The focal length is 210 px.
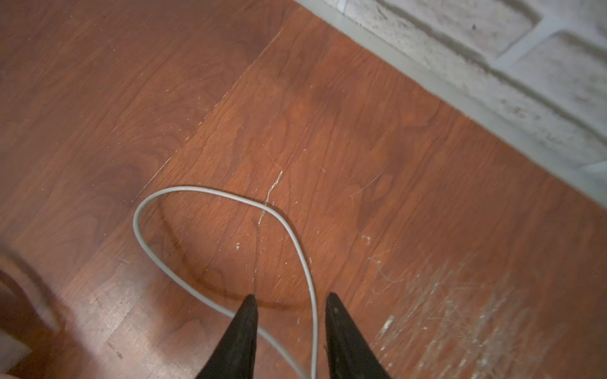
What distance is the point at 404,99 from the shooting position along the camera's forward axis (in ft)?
0.721

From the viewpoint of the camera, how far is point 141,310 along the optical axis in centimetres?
18.4

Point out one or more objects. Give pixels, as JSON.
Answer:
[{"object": "thin grey-white cable", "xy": [197, 189]}]

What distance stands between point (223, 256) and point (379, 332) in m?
0.147

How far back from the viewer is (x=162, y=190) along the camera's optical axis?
203mm

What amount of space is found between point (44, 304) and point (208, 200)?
0.532ft

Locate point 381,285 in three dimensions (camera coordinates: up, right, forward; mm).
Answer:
(-83, 79, 186)

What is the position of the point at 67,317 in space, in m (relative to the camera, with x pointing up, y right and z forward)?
(-0.108, -0.193, 0.184)

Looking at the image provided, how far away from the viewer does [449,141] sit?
0.211 meters

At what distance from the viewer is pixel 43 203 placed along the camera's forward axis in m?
0.203

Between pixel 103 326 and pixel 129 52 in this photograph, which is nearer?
pixel 103 326

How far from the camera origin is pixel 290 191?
0.203 m

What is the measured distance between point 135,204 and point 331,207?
0.605 feet

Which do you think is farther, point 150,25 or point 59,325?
point 150,25

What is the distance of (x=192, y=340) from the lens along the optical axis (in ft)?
0.589

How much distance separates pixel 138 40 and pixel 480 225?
15.40 inches

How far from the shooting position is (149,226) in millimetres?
198

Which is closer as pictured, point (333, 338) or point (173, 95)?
point (333, 338)
